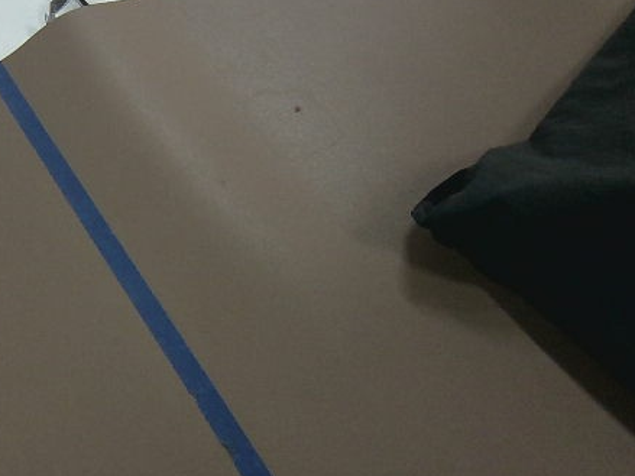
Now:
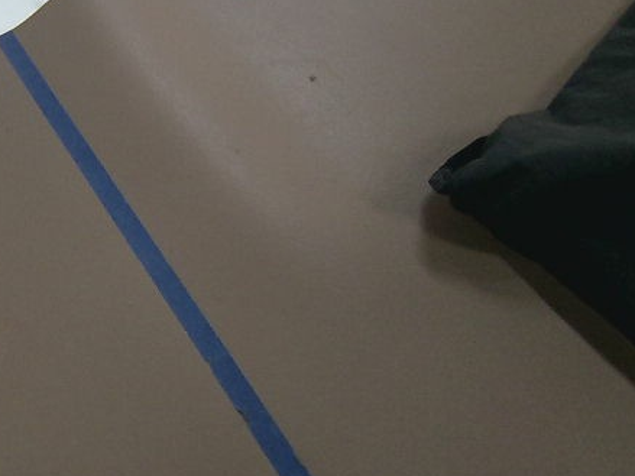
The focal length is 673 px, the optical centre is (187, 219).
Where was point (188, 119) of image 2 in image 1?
[175, 150]
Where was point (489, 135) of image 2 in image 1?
[470, 167]
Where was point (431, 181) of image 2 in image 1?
[413, 214]
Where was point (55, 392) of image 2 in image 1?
[42, 426]
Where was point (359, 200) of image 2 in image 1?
[343, 232]
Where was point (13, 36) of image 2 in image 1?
[2, 67]
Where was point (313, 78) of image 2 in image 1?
[298, 109]
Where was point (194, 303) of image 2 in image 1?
[180, 335]
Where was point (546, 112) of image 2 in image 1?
[526, 144]
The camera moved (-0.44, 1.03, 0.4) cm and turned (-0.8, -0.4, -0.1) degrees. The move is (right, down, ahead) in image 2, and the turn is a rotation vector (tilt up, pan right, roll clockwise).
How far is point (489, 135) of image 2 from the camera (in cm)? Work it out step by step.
Match in image 1: (470, 167)
Lens distortion: small
Corrected for the turn = (470, 167) rotated by (0.8, 0.4, 0.1) degrees = (476, 158)
Parallax in y = 158 - 135 = 23 px
Pixels from centre = 158 - 219 = -61 px
Depth = (focal length * move down - pixels from centre * move ahead) / parallax = (673 * 1.03 - (-61) * 0.4) / 23 = (693.19 - (-24.4)) / 23 = 717.59 / 23 = 31.2 cm
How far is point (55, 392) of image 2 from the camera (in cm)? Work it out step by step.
Match in image 1: (42, 426)
Lens distortion: small
Corrected for the turn = (42, 426) rotated by (0.8, 0.4, 0.1) degrees = (47, 415)
Parallax in y = 415 - 392 = 23 px
Pixels from centre = 415 - 219 = 196 px
Depth = (focal length * move down - pixels from centre * move ahead) / parallax = (673 * 1.03 - 196 * 0.4) / 23 = (693.19 - 78.4) / 23 = 614.79 / 23 = 26.7 cm
